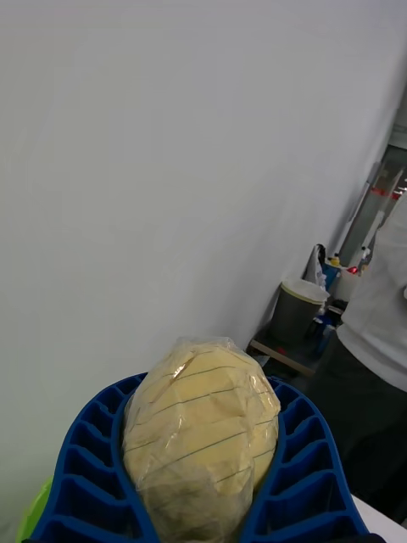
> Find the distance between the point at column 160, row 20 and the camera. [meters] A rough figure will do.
It's about 0.30 meters away.
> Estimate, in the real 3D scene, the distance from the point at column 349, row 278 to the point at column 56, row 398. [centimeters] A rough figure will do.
Close to 230 centimeters.
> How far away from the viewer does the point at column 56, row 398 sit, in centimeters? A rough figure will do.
39 centimeters from the camera.
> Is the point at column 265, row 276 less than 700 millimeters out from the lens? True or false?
false
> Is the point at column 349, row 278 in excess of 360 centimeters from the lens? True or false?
false
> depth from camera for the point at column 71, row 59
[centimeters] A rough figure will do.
25 centimeters.
